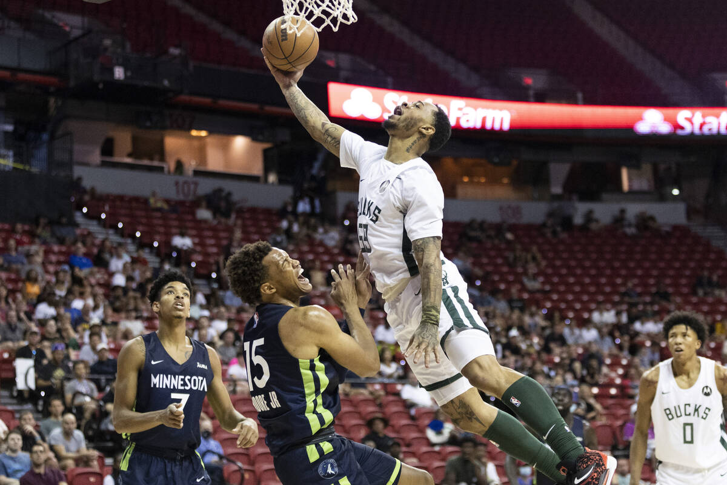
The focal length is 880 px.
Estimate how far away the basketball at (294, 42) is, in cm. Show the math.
Edges: (262, 42), (319, 42)
True span: about 31.7 cm
Span in pixels = 319 - 262 = 57 px
Depth = focal length * true span / span in pixels = 880 * 31.7 / 57 = 489.4 cm
